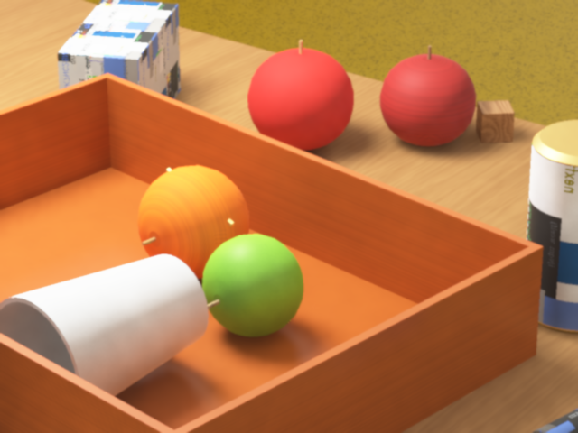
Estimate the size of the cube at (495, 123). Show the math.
Physical span ~ 3.2 cm
Edges: (495, 101), (495, 142)
Apparent span = 142 - 101 = 41 px
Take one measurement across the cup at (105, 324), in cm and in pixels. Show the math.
Physical span ~ 6.9 cm
Edges: (91, 274), (123, 389)
Apparent span = sqrt((123 - 91)**2 + (389 - 274)**2) = 119 px
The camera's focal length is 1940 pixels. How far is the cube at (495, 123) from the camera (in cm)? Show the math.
Distance = focal length * physical span / apparent span = 1940 * 3.2 / 41 = 151.4 cm
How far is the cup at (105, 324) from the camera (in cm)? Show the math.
Distance = focal length * physical span / apparent span = 1940 * 6.9 / 119 = 112.5 cm
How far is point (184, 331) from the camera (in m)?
1.14
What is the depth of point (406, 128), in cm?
145.3
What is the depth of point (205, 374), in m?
1.17
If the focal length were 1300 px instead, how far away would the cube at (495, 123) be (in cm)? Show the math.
Distance = focal length * physical span / apparent span = 1300 * 3.2 / 41 = 101.5 cm
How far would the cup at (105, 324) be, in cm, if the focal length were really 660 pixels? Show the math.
Distance = focal length * physical span / apparent span = 660 * 6.9 / 119 = 38.3 cm
